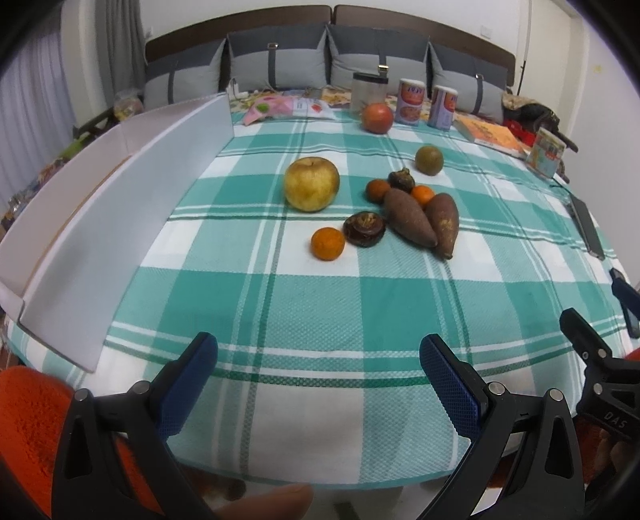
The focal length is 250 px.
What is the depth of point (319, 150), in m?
0.39
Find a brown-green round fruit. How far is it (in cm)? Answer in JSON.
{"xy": [429, 160], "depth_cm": 32.8}
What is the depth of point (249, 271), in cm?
22.6
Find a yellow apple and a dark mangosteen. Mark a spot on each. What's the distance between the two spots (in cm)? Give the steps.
Yellow apple: pixel (312, 183), depth ≈ 24.8 cm
Dark mangosteen: pixel (364, 229), depth ≈ 23.5 cm
Offset in the image plane ≈ 7.1 cm
Depth offset = 24.8 - 23.5 = 1.3 cm
Total distance = sqrt(offset in the image plane^2 + depth offset^2) = sqrt(7.1^2 + 1.3^2) = 7.2 cm
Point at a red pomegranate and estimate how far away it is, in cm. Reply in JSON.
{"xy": [377, 117], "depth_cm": 41.5}
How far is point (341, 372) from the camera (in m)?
0.17
